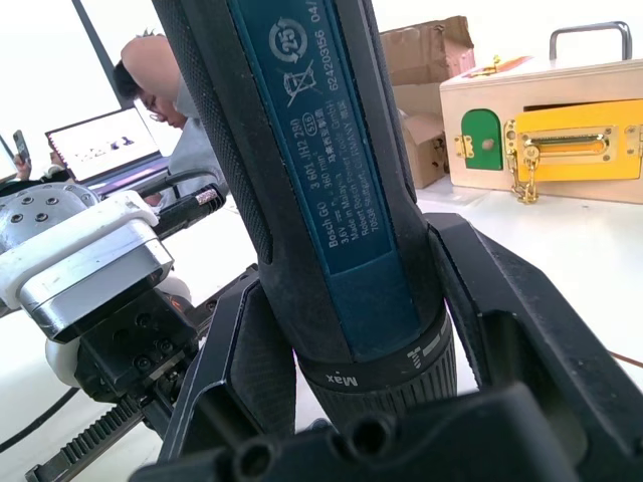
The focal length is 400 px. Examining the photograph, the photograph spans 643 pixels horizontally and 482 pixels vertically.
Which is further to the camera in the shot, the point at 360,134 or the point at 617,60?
the point at 617,60

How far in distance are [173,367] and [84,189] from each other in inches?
3.03

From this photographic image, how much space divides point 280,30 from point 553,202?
1.362 ft

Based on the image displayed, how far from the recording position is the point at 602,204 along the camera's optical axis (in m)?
0.373

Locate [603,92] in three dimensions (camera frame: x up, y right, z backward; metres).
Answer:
(0.122, 0.240, -0.331)

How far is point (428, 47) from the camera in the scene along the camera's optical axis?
55.4cm

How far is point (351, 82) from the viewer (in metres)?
0.061

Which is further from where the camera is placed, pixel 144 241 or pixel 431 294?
pixel 144 241

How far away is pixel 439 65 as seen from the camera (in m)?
0.561

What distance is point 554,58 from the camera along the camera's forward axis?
15.36 inches

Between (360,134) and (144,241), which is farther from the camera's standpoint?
(144,241)

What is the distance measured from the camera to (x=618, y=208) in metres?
0.363

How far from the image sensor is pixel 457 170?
463 millimetres

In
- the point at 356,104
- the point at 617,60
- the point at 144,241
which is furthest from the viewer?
the point at 617,60

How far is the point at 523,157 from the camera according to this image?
1.253 feet

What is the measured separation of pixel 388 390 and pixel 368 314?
19 mm

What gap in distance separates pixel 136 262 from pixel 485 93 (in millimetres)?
390

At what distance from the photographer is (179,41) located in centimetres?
6.0

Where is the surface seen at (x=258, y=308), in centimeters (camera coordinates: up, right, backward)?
(-1.4, -1.2, -7.8)

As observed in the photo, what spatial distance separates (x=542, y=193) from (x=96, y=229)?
41.3 centimetres

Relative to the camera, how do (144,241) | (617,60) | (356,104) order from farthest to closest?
1. (617,60)
2. (144,241)
3. (356,104)

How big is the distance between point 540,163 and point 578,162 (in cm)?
3.2

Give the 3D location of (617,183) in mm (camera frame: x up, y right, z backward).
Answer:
(48, 268, -352)
